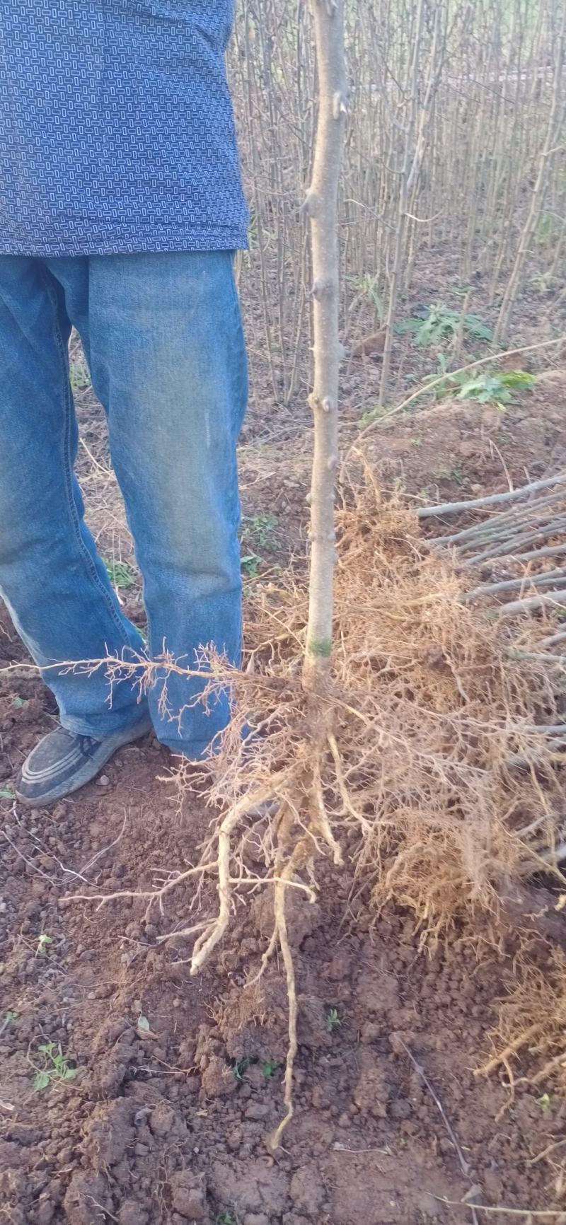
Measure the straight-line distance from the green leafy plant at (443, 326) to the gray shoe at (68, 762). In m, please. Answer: Best guess: 2.06m.
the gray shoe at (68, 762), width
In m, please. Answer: 0.09m wide.
